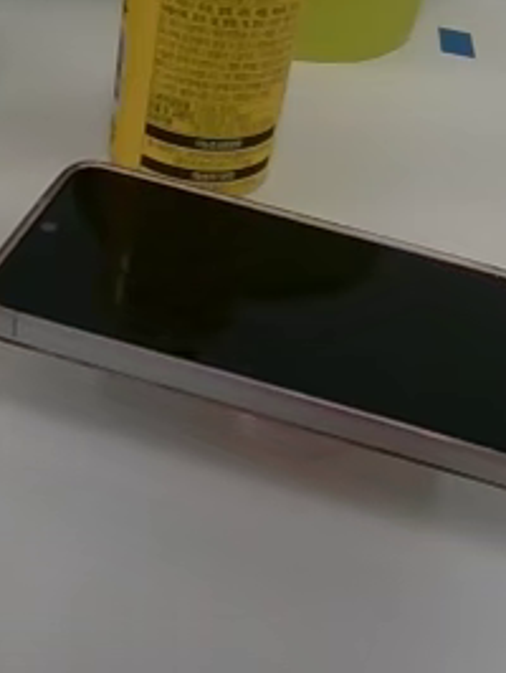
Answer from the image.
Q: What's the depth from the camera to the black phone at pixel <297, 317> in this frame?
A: roughly 26.2 cm
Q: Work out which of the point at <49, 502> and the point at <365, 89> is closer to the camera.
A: the point at <49, 502>
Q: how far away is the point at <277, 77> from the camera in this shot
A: roughly 35.1 cm
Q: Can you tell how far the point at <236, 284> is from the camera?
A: roughly 26.8 cm
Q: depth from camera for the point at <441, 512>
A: roughly 27.0 cm
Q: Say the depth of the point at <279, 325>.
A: roughly 25.8 cm
